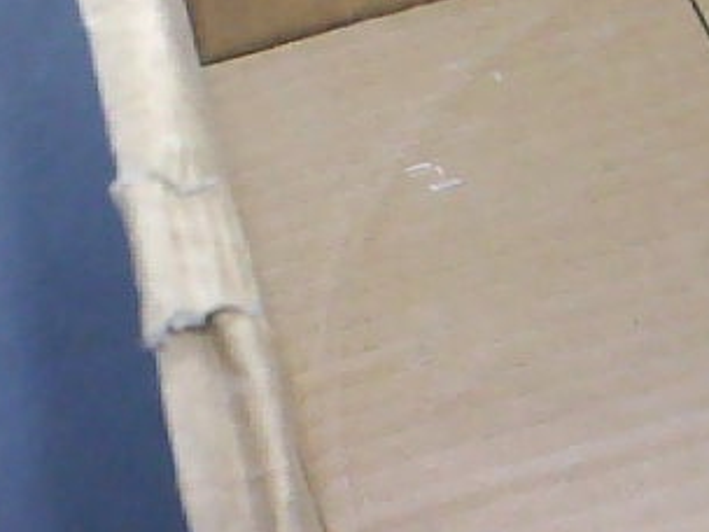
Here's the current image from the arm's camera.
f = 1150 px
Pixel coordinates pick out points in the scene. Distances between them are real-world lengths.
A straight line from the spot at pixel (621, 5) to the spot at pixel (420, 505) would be sixteen centimetres long.
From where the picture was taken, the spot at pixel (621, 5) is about thirty-four centimetres away.
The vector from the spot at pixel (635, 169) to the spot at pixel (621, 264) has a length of three centimetres.
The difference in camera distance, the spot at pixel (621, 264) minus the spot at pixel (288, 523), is twenty-one centimetres.
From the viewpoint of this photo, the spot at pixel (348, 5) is thirty-three centimetres away.
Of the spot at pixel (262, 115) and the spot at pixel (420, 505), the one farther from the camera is the spot at pixel (262, 115).
